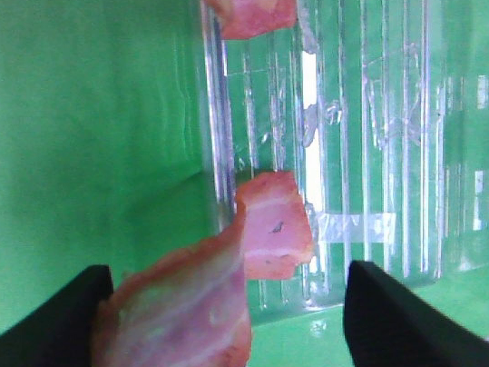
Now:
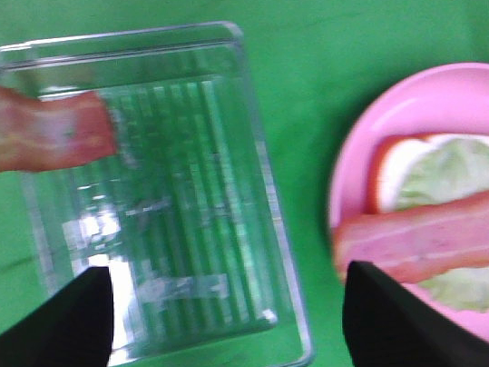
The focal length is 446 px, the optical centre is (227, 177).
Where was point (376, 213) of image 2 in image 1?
out of view
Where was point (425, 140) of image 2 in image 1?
out of view
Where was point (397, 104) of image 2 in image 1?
out of view
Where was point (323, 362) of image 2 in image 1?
[477, 324]
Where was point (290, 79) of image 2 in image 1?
out of view
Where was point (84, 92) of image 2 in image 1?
out of view
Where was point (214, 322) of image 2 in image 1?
hidden
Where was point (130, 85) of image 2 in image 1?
out of view
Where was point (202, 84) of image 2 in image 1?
out of view
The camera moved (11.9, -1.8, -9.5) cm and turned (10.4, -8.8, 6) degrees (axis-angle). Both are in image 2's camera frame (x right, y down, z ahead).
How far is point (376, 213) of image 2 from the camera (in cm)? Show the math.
In image 1: out of view, so can't triangulate
Estimated depth ≈ 29.3 cm
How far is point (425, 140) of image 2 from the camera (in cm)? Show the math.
In image 1: out of view, so can't triangulate
Estimated depth ≈ 29.8 cm
